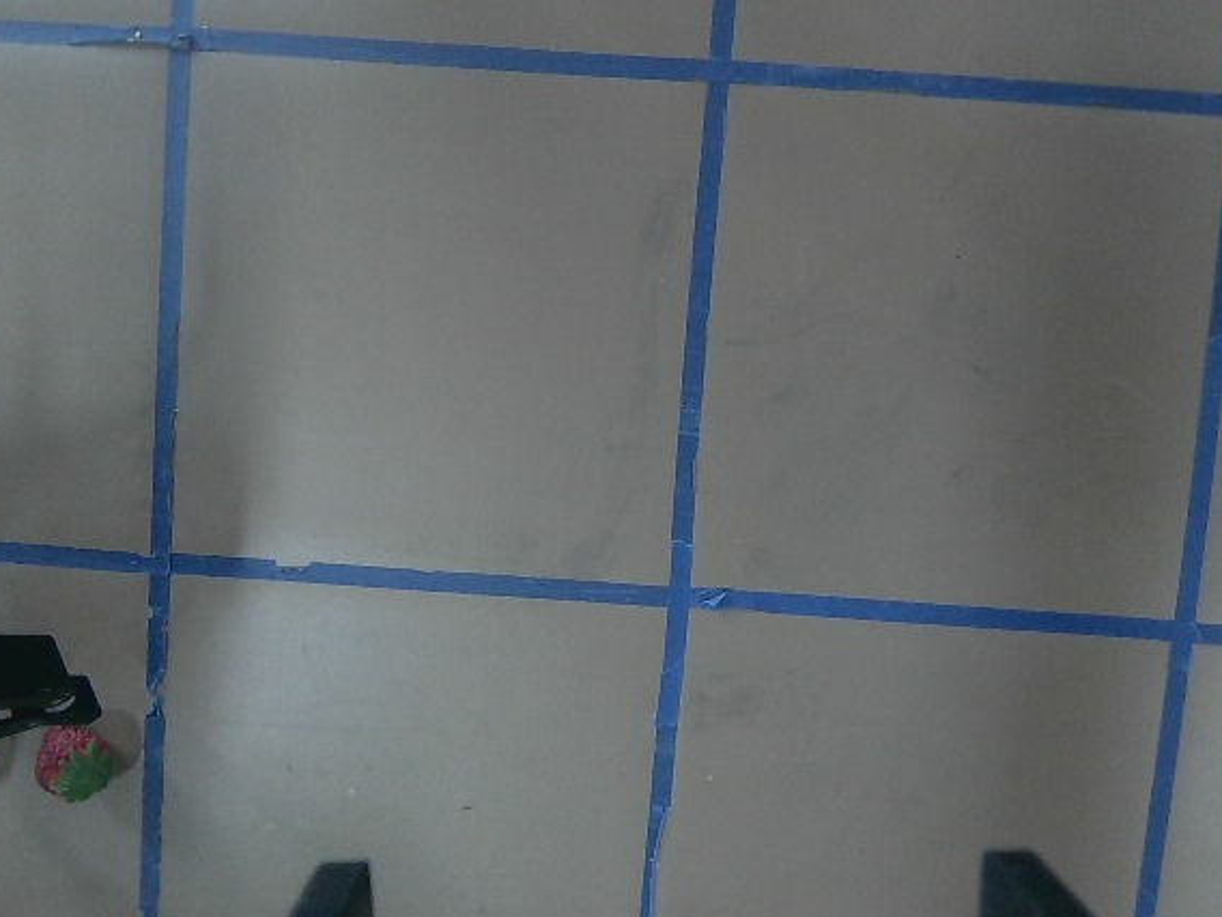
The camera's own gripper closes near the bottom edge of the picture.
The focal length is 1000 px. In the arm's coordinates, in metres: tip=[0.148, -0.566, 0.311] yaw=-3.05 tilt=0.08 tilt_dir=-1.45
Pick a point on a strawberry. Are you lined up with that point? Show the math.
Strawberry: at (72, 758)
Where the gripper would land: (630, 626)
Offset right in the picture ≈ -0.254 m
Offset up in the picture ≈ -0.053 m
Picture right, in the arm's axes = (cos(yaw), sin(yaw)) = (cos(-3.05), sin(-3.05)) = (-0.996, -0.091)
Picture up, in the arm's axes = (-sin(yaw), cos(yaw)) = (0.091, -0.996)
Move = offset right × picture right + offset up × picture up = -0.254 × (-0.996, -0.091) + (-0.053) × (0.091, -0.996) = (0.248, 0.076) m
Goal = tip + move = (0.148, -0.566) + (0.248, 0.076) = (0.396, -0.490) m
Distance to move = √(0.248² + 0.076²) = 0.259 m
Lined up (within 0.02 m)? 0.259 ≥ 0.02, so no
